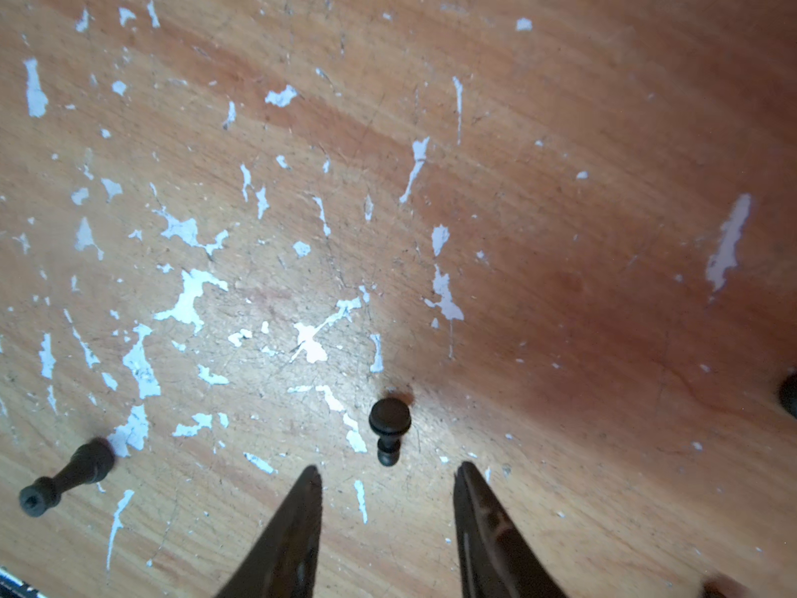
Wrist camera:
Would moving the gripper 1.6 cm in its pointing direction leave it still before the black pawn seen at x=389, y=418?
Yes

